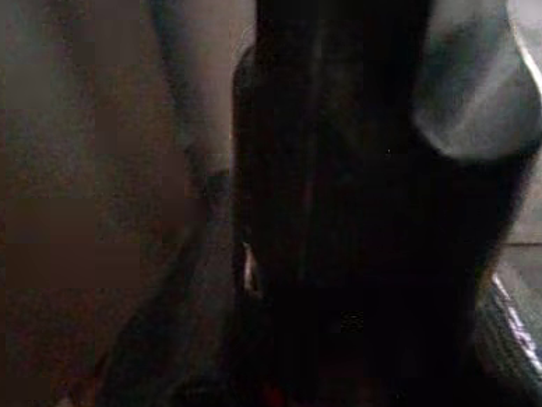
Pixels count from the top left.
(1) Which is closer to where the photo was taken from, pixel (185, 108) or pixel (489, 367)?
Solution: pixel (489, 367)
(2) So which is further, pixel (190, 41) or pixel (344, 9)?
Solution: pixel (190, 41)
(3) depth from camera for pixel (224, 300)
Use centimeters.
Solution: 6.7
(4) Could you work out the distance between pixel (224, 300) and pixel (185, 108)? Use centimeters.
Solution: 91.0
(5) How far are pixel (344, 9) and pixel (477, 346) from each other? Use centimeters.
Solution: 3.9
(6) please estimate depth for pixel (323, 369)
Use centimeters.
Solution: 6.4
